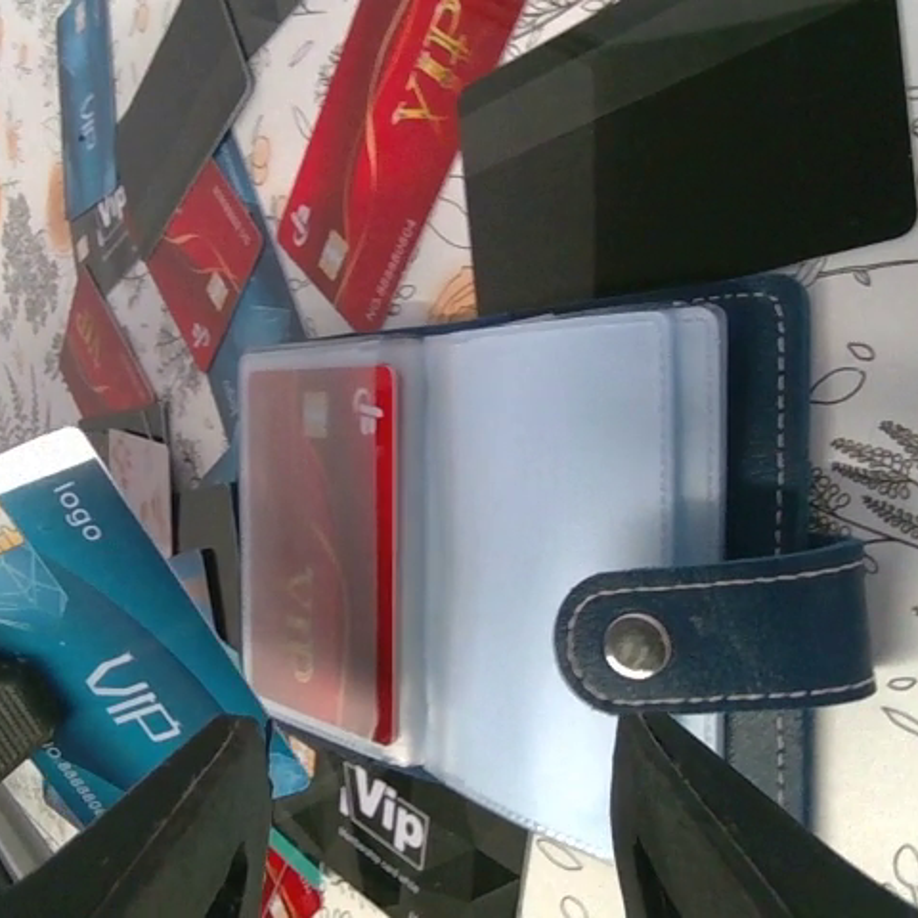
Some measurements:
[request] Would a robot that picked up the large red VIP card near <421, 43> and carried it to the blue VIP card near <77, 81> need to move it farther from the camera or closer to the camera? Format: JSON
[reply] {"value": "farther"}
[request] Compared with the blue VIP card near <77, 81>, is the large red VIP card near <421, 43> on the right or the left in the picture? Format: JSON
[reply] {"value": "right"}
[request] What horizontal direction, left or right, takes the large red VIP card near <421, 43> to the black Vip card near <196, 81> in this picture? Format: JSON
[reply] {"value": "left"}
